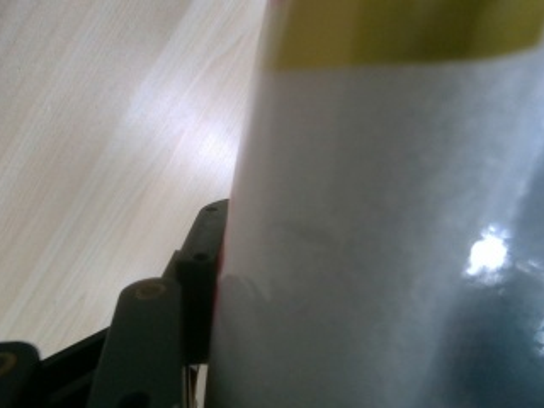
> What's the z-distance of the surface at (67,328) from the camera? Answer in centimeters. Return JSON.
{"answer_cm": 30.9}
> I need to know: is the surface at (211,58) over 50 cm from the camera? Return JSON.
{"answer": false}
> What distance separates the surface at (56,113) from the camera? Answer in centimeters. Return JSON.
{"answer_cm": 18.5}
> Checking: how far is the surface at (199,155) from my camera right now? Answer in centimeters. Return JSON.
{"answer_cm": 35.2}
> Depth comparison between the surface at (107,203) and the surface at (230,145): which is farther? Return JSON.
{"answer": "surface at (230,145)"}
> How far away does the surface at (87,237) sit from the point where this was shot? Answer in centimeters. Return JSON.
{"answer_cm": 26.5}
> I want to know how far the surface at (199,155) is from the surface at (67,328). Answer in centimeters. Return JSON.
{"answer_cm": 18.9}
